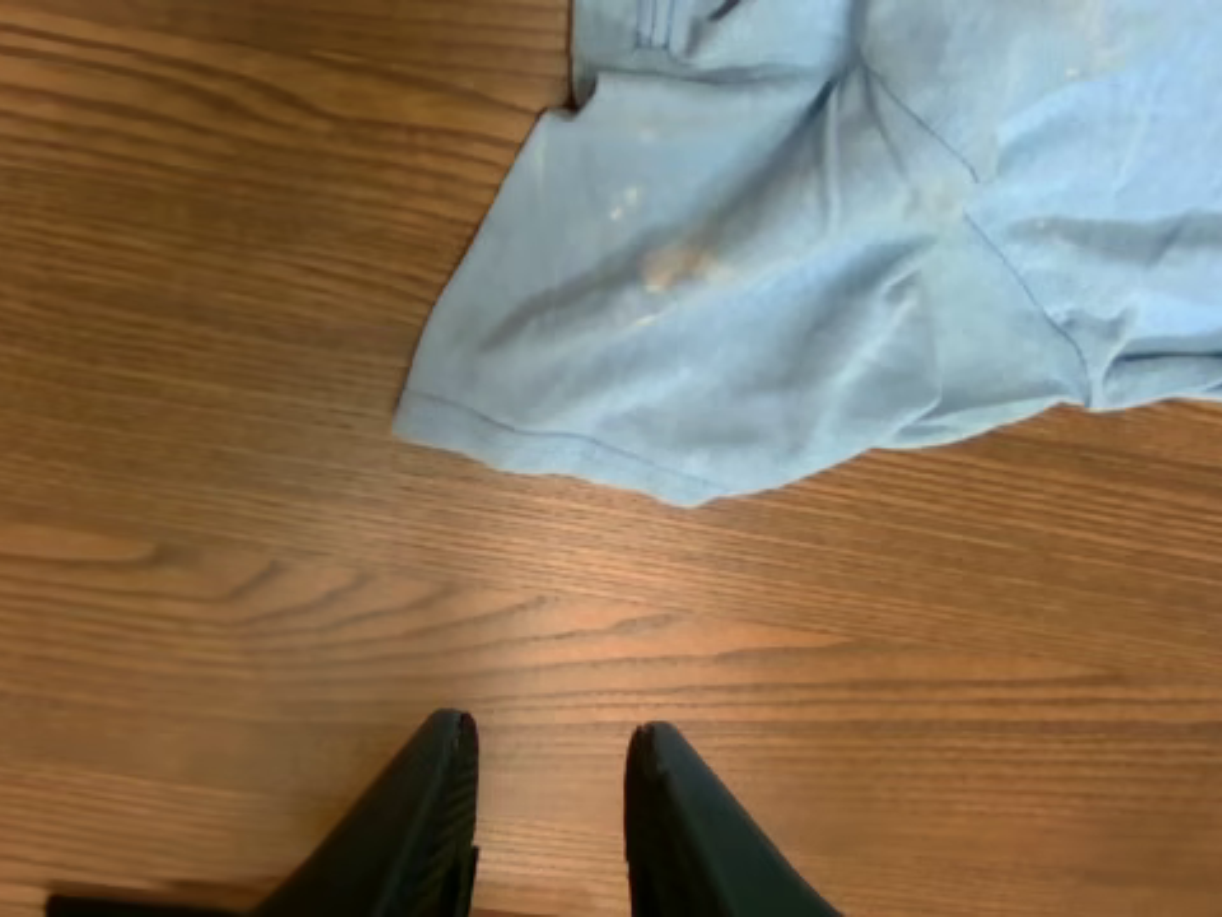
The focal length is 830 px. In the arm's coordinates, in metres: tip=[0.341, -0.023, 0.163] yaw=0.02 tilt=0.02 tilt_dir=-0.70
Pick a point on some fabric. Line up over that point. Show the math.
Fabric: pixel (892, 220)
Going straight down, the gripper lands at: (547, 314)
Error right in the image ≈ 0.099 m
Error up in the image ≈ 0.029 m
Image right, in the arm's axes = (cos(yaw), sin(yaw)) = (cos(0.02), sin(0.02)) = (1.000, 0.020)
Image up, in the arm's axes = (-sin(yaw), cos(yaw)) = (-0.020, 1.000)
Move = error right × image right + error up × image up = 0.099 × (1.000, 0.020) + 0.029 × (-0.020, 1.000) = (0.098, 0.031) m
Goal = tip + move = (0.341, -0.023) + (0.098, 0.031) = (0.439, 0.008) m
Length of the move = √(0.098² + 0.031²) = 0.103 m
Lined up already (within 0.02 m)? 0.103 ≥ 0.02, so no
